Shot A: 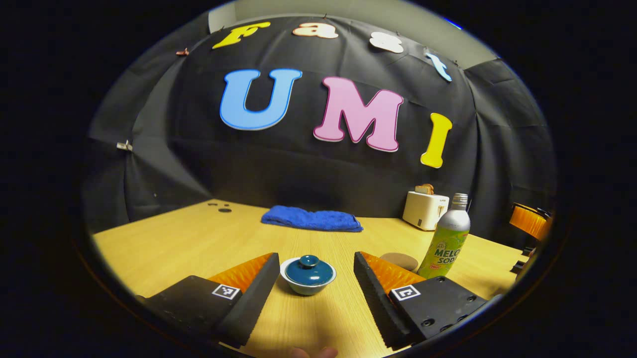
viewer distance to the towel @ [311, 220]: 0.52 m
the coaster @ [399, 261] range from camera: 0.27 m
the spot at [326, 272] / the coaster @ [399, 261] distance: 0.20 m
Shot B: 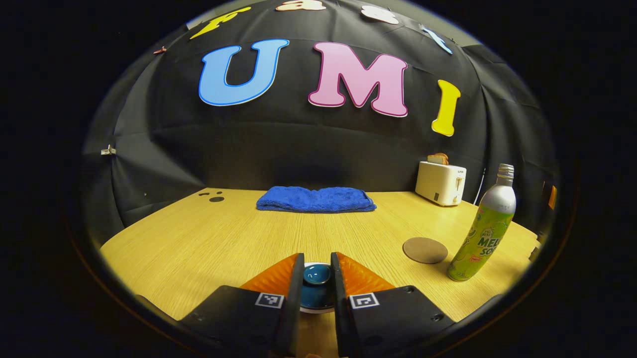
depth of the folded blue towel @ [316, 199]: 0.46 m
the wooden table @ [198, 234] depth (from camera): 0.23 m
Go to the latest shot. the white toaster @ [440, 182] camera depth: 0.43 m
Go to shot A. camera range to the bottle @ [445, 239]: 0.15 m
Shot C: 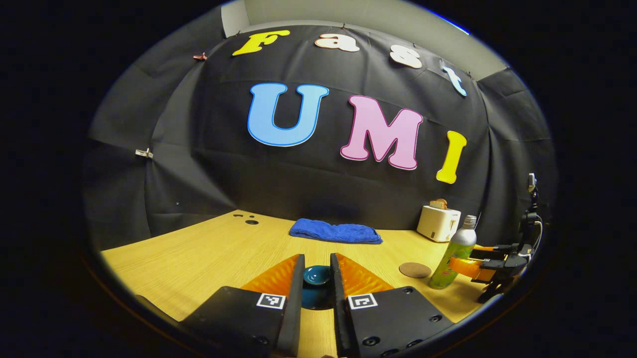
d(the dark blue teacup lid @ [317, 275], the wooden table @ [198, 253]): 0.31 m
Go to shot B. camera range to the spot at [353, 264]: 0.11 m
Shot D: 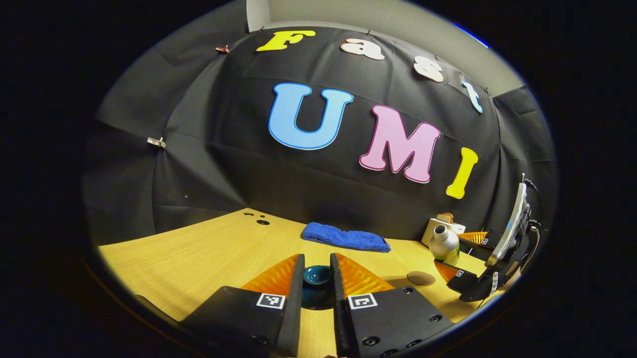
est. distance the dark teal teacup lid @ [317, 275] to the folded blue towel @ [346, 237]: 0.51 m
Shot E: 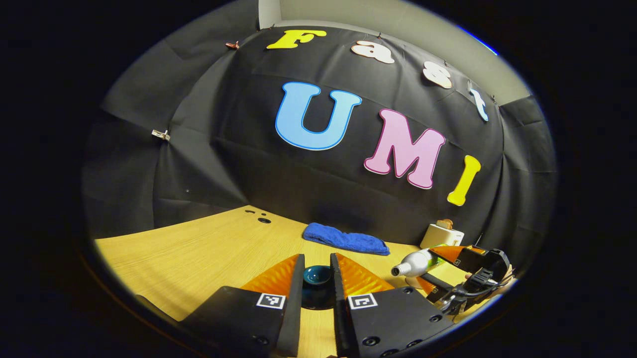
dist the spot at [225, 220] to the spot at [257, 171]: 0.28 m
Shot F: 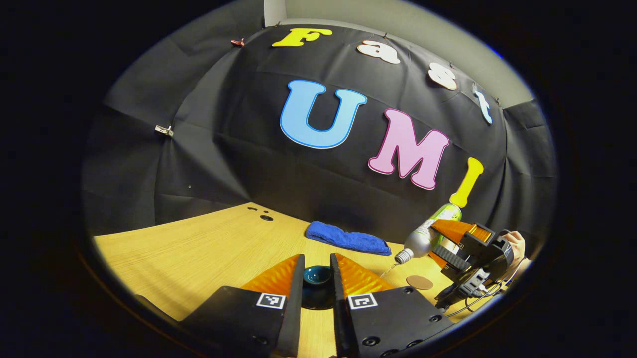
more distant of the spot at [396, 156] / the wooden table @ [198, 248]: the spot at [396, 156]
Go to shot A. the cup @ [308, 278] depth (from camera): 0.15 m
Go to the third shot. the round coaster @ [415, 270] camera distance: 0.28 m
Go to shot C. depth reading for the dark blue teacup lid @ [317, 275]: 0.10 m
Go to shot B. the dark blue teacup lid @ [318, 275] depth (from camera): 0.11 m
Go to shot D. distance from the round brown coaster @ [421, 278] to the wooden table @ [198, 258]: 0.53 m
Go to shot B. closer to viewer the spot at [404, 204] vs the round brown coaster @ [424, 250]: the round brown coaster @ [424, 250]
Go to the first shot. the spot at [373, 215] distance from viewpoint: 0.66 m
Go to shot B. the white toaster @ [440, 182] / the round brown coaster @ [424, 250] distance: 0.35 m
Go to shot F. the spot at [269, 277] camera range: 0.08 m
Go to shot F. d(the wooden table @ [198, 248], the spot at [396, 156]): 0.72 m
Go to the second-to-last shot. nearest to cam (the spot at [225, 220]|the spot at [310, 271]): the spot at [310, 271]
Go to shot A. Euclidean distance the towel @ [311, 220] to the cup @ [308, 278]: 0.37 m
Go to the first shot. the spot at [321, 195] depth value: 0.62 m
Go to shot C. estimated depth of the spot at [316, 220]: 0.66 m
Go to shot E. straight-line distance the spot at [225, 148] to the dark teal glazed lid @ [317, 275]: 0.68 m
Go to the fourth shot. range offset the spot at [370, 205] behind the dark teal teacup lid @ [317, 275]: 0.53 m
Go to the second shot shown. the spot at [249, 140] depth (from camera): 0.47 m
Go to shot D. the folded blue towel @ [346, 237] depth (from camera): 0.57 m
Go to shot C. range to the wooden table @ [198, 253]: 0.24 m
